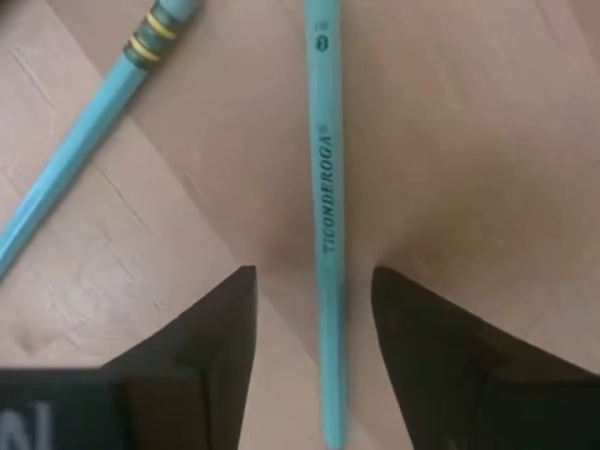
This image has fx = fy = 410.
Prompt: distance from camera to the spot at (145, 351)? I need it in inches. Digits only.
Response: 2.4

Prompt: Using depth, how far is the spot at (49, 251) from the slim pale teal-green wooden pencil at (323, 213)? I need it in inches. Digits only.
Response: 3.4

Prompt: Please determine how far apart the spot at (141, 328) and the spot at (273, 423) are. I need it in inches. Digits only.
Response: 2.1

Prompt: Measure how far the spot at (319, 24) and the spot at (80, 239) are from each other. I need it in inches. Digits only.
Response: 3.5

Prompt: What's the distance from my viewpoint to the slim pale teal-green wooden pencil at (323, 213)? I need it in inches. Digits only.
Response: 3.9

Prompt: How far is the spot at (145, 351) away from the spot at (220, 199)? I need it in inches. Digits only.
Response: 2.0

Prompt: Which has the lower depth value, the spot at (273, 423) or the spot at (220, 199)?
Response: spot at (220, 199)

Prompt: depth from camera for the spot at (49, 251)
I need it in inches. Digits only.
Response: 4.8

